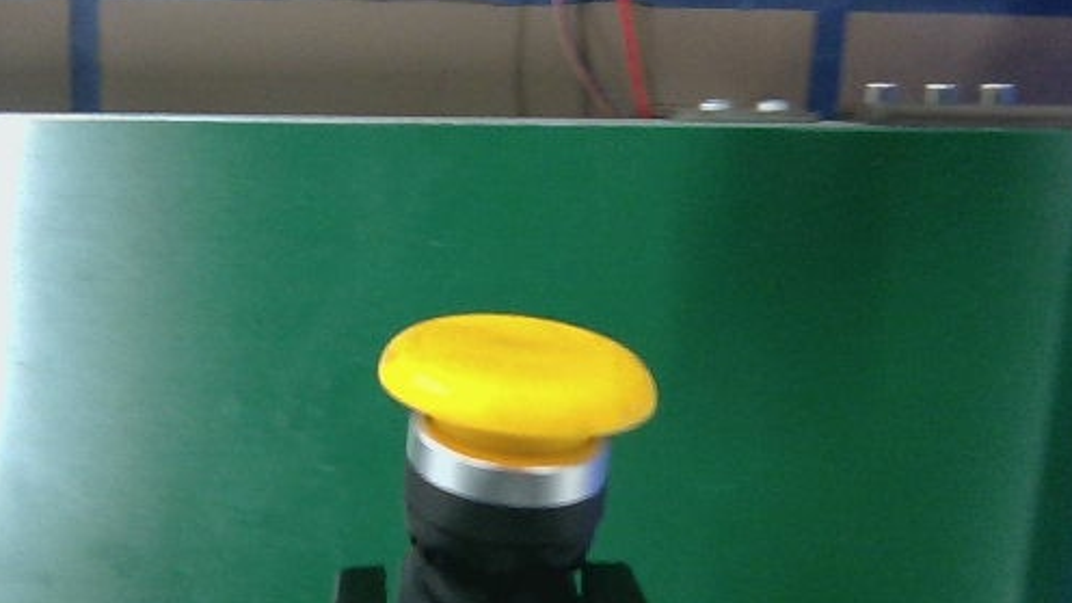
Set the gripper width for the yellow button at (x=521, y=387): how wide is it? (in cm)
4.0 cm.

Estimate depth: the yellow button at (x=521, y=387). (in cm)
14.1 cm.

